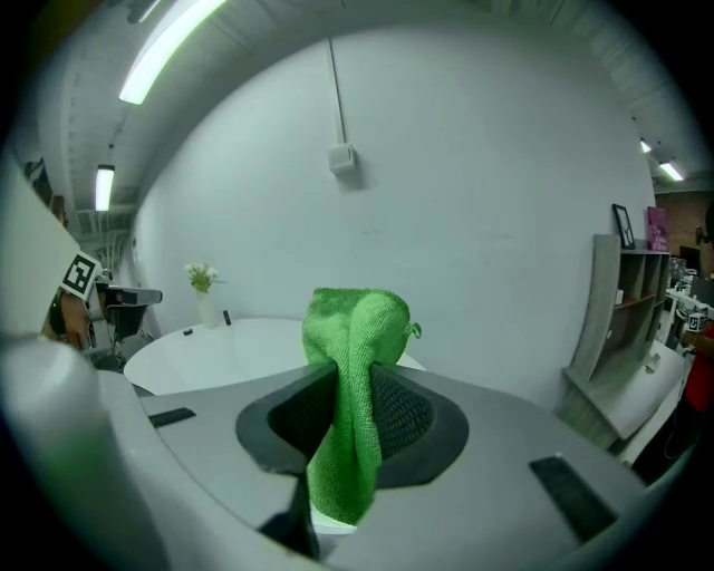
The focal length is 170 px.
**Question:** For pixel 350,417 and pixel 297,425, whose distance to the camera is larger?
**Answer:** Pixel 350,417.

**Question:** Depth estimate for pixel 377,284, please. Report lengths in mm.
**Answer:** ~584 millimeters.

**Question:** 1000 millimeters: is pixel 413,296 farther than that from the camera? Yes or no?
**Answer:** No.

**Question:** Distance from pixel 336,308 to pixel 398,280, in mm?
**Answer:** ~466 millimeters.

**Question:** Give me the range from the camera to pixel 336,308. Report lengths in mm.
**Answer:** ~125 millimeters.

